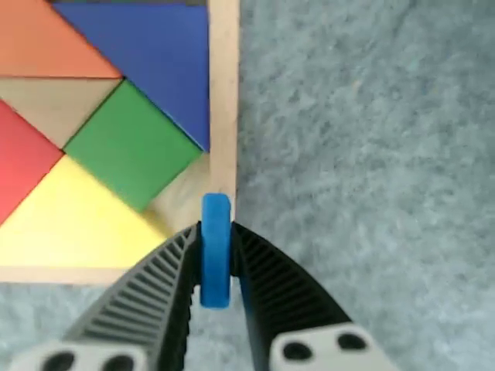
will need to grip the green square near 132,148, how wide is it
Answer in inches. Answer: 1.4in
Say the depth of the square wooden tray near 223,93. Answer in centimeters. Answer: It's 11.6cm away.
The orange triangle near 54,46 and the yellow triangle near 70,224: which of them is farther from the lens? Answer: Probably the yellow triangle.
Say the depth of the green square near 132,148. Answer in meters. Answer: It's 0.124m away.
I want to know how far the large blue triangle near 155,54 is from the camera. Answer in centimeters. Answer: I'd estimate 11.2cm.
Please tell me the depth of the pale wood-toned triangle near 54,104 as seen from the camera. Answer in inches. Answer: Around 4.7in.
